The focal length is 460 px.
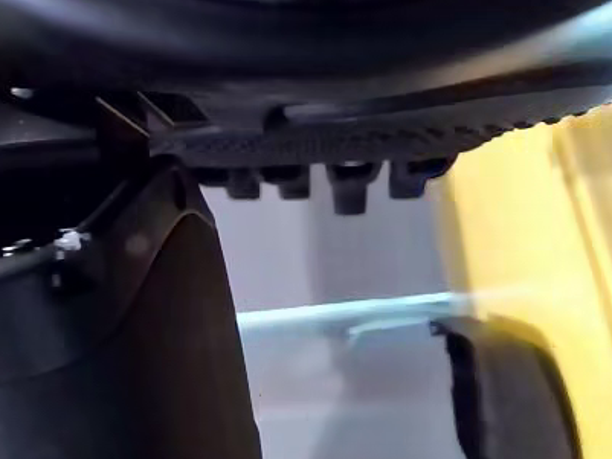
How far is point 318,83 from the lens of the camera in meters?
0.057

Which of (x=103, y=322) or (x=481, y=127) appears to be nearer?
(x=103, y=322)

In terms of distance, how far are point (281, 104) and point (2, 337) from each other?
0.145 feet

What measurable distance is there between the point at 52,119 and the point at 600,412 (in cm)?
19.6

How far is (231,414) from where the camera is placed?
0.078 m

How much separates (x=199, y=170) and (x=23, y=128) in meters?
0.042

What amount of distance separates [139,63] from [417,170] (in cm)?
6.7

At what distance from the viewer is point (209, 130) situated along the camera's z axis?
75 mm

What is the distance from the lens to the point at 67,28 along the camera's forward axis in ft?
0.160

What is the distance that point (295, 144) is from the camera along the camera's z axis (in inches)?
3.21

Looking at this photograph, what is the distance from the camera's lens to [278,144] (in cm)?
8.1

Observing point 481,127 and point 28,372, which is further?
point 481,127

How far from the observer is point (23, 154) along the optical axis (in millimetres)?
57

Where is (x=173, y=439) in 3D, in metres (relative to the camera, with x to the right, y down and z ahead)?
(-0.018, 0.028, 0.060)

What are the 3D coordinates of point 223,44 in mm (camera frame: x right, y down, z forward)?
(-9, -21, 52)

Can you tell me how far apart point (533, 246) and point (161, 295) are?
0.581ft

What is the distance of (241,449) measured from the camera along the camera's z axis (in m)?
0.080

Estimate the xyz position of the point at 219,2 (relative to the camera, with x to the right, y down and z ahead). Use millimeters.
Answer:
(-10, -25, 50)

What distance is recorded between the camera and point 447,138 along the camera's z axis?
0.265 feet

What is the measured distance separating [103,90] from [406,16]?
1.52 inches
